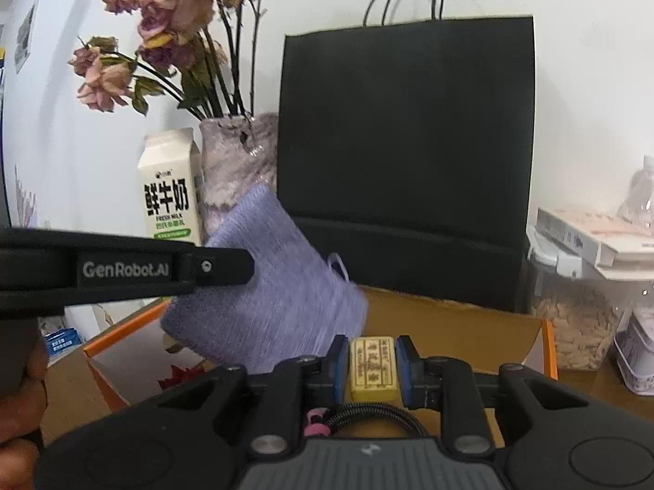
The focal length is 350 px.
Prompt: Does the small yellow block @ (372, 355) measure wider than 3cm across? Answer yes or no.
Response: no

Prompt: Estimate the camera's range to the small yellow block @ (372, 355). Give it in centimetres. No need to be exact. Just the number.
Response: 11

